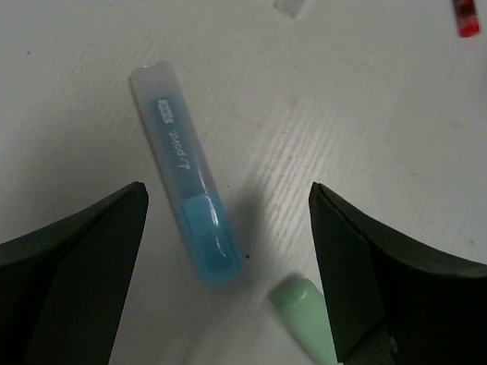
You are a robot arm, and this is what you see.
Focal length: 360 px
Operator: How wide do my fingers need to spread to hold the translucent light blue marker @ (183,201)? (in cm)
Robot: That'd be about 2.6 cm.
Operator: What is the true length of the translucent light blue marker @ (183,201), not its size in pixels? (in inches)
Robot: 4.7 in or so.
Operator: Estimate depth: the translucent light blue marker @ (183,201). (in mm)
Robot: About 185 mm from the camera.
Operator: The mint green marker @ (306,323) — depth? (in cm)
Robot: 18.4 cm, roughly.
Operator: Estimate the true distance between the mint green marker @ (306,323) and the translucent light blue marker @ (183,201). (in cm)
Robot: 8.9 cm or so.
